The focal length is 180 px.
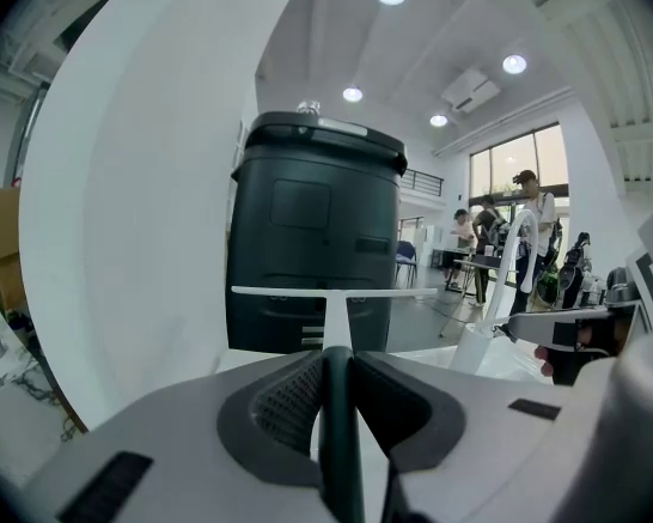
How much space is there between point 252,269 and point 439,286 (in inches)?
138.83

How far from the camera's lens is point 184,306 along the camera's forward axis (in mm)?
190

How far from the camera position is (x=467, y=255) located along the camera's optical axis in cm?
246.0

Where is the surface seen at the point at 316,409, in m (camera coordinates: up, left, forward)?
(-0.087, 0.007, 0.089)

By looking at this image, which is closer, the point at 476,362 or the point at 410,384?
the point at 410,384

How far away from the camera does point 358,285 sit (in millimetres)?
523

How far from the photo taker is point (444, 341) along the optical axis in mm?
1229

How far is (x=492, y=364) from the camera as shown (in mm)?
280

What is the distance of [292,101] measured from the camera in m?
4.084

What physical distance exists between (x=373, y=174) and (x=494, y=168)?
651.1 cm

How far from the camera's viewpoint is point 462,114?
3636 mm

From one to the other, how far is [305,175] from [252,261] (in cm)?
26.7

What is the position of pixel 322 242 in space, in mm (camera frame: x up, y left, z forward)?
(51, 11, 479)

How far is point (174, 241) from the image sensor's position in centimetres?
16.5

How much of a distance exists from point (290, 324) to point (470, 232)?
3437mm

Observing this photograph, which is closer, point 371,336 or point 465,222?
point 371,336

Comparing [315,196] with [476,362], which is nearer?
[476,362]

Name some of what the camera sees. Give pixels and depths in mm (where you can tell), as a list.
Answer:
- white sink [489, 360]: 291 mm
- squeegee [331, 298]
